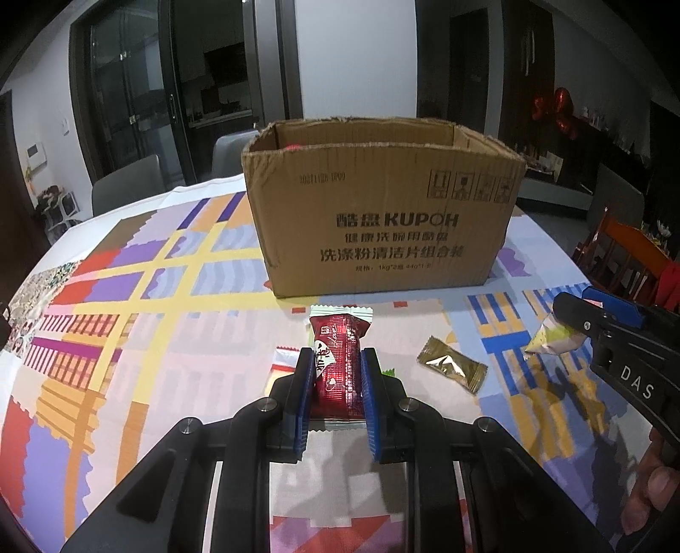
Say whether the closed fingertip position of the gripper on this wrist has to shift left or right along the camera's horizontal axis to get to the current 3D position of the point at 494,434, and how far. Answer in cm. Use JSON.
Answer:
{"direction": "right", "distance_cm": 4.5}

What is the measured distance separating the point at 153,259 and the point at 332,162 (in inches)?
13.51

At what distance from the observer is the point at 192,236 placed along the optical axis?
14.95 inches

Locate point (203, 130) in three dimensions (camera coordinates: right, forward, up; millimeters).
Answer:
(-1711, 2584, 2031)

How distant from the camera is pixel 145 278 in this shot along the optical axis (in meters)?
0.306

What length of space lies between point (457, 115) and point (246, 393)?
11.620 feet

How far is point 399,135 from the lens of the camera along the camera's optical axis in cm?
27.1

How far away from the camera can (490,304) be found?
24.3cm

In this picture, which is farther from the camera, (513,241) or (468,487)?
(513,241)

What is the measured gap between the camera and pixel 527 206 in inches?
76.04

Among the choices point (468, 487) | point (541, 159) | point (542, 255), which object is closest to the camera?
point (468, 487)

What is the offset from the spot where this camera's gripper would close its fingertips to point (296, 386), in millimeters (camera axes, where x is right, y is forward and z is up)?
(-13, -47, 2)

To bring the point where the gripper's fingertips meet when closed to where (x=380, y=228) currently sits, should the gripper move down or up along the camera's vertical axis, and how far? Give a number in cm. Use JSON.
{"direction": "up", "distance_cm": 8.4}

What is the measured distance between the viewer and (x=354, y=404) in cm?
9.8

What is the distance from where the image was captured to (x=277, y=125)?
258mm

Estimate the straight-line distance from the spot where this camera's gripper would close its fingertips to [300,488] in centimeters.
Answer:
10.0

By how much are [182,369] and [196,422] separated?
17.9cm

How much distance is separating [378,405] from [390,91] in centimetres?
143.2

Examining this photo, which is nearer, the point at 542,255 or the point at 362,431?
the point at 362,431

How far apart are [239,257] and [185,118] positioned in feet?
4.901

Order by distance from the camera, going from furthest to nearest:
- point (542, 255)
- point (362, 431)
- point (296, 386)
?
point (542, 255) > point (362, 431) > point (296, 386)

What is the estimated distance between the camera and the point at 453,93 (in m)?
2.333

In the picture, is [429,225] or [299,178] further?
[429,225]

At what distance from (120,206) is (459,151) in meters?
0.995

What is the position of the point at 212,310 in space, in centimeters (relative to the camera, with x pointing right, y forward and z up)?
(-13.3, 25.7, -2.3)

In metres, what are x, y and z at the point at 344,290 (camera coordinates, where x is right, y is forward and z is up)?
(0.008, 0.259, -0.001)

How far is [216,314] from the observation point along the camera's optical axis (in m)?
0.252
